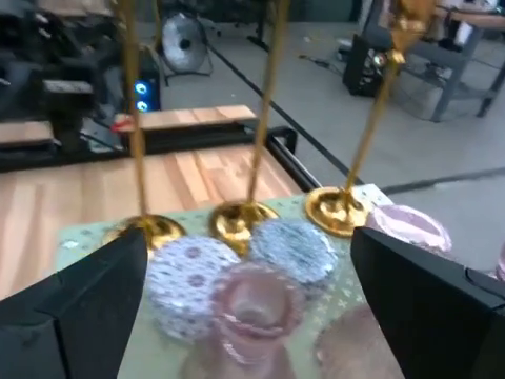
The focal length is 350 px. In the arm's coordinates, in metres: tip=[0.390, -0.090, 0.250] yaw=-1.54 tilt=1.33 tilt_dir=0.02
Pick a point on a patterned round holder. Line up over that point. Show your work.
Patterned round holder: pixel (188, 263)
Going straight down, the gripper lands at: (246, 353)
Offset right in the image ~ -0.031 m
Offset up in the image ~ 0.072 m
Image right, in the arm's axes = (cos(yaw), sin(yaw)) = (cos(-1.54), sin(-1.54)) = (0.031, -1.000)
Image up, in the arm's axes = (-sin(yaw), cos(yaw)) = (1.000, 0.031)
Move = offset right * image right + offset up * image up = -0.031 * (0.031, -1.000) + 0.072 * (1.000, 0.031) = (0.071, 0.033) m
Target = tip + move = (0.390, -0.090) + (0.071, 0.033) = (0.461, -0.057) m
Distance to move = sqrt(0.071**2 + 0.033**2) = 0.078 m
Lined up before moving (within 0.02 m)? 0.078 >= 0.02, so no
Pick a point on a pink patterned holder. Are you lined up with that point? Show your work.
Pink patterned holder: pixel (259, 298)
Going straight down, the gripper lands at: (246, 353)
Offset right in the image ~ 0.006 m
Offset up in the image ~ 0.018 m
Image right, in the arm's axes = (cos(yaw), sin(yaw)) = (cos(-1.54), sin(-1.54)) = (0.031, -1.000)
Image up, in the arm's axes = (-sin(yaw), cos(yaw)) = (1.000, 0.031)
Move = offset right * image right + offset up * image up = 0.006 * (0.031, -1.000) + 0.018 * (1.000, 0.031) = (0.018, -0.005) m
Target = tip + move = (0.390, -0.090) + (0.018, -0.005) = (0.408, -0.095) m
Distance to move = sqrt(0.018**2 + (-0.005)**2) = 0.019 m
Lined up (within 0.02 m)? 0.019 < 0.02, so yes
